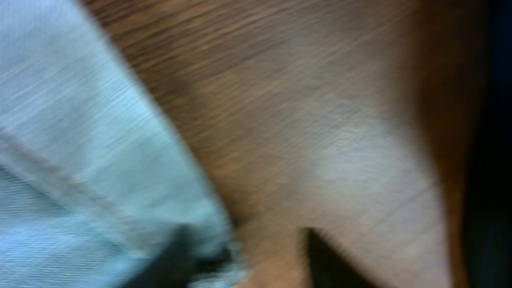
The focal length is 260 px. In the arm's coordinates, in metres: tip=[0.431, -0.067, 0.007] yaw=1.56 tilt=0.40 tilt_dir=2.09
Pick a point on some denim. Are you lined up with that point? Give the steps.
Denim: pixel (102, 172)
Spot straight below the gripper: (241, 220)
Gap right in the image: about -0.047 m
Gap up in the image: about 0.026 m
Image right, in the arm's axes = (cos(yaw), sin(yaw)) = (cos(1.56), sin(1.56)) = (0.011, 1.000)
Image up, in the arm's axes = (-sin(yaw), cos(yaw)) = (-1.000, 0.011)
Move = gap right * image right + gap up * image up = -0.047 * (0.011, 1.000) + 0.026 * (-1.000, 0.011) = (-0.027, -0.047) m
Goal = tip + move = (0.431, -0.067) + (-0.027, -0.047) = (0.404, -0.114) m
Length of the move = sqrt((-0.027)^2 + (-0.047)^2) = 0.054 m
Lined up (within 0.02 m)? 0.054 >= 0.02, so no
